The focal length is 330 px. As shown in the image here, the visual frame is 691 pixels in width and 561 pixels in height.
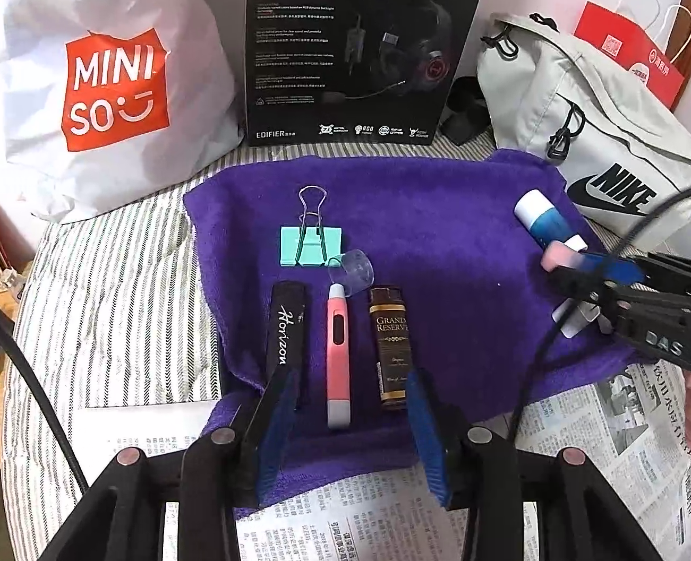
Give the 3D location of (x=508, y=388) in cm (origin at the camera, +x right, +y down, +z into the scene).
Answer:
(10.8, 7.1, 18.9)

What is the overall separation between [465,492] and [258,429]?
5.6 cm

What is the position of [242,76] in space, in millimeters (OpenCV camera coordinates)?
(-98, -196, 257)

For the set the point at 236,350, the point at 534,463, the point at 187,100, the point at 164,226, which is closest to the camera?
the point at 534,463

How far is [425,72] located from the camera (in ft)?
0.899

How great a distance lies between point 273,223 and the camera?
24.0cm

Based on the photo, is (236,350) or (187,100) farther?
(187,100)

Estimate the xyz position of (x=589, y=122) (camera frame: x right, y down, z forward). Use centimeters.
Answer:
(25.9, -17.1, 24.4)

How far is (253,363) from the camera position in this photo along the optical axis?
0.166 meters

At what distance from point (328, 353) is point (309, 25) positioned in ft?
0.864

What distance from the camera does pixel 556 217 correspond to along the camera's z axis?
24.9cm

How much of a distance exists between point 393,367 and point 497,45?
375mm

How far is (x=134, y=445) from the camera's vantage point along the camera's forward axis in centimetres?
14.2

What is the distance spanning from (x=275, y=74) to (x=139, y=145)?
0.136 m

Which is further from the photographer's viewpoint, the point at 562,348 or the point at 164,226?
the point at 164,226

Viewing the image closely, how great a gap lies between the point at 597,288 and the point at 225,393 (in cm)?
20.9

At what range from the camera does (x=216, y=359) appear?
18.6 centimetres

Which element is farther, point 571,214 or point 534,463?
point 571,214

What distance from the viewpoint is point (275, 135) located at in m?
0.306

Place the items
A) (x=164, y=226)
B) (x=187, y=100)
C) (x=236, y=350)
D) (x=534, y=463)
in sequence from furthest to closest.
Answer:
1. (x=164, y=226)
2. (x=187, y=100)
3. (x=236, y=350)
4. (x=534, y=463)

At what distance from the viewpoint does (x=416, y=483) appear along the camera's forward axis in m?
0.155

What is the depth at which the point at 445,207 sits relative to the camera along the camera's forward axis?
281mm

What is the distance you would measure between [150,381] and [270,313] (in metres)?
0.091
